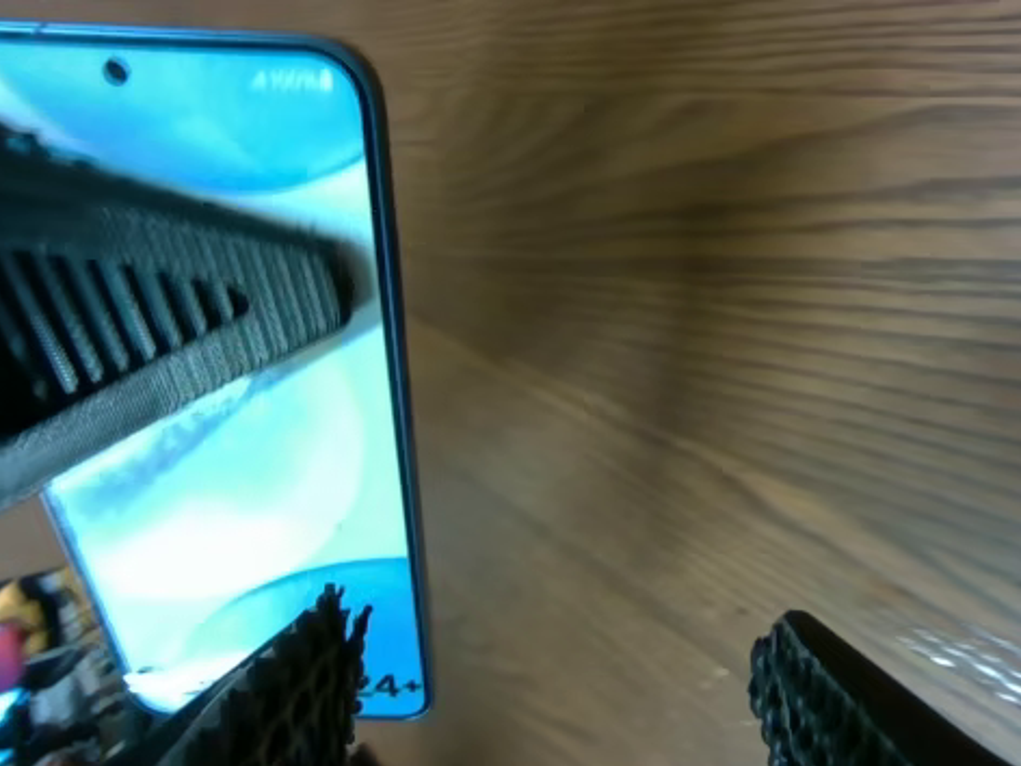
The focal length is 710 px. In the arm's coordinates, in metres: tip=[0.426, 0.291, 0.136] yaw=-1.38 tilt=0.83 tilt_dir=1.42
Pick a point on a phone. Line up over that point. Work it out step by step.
Phone: at (245, 507)
Spot straight below the gripper: (957, 451)
Offset right in the image ≈ -0.081 m
Offset up in the image ≈ 0.000 m
Image right, in the arm's axes = (cos(yaw), sin(yaw)) = (cos(-1.38), sin(-1.38)) = (0.190, -0.982)
Image up, in the arm's axes = (-sin(yaw), cos(yaw)) = (0.982, 0.190)
Move = offset right × image right + offset up × image up = -0.081 × (0.190, -0.982) + 0.000 × (0.982, 0.190) = (-0.015, 0.080) m
Goal = tip + move = (0.426, 0.291) + (-0.015, 0.080) = (0.411, 0.371) m
Length of the move = √((-0.015)² + 0.080²) = 0.081 m
Already lined up (within 0.02 m)? 0.081 ≥ 0.02, so no
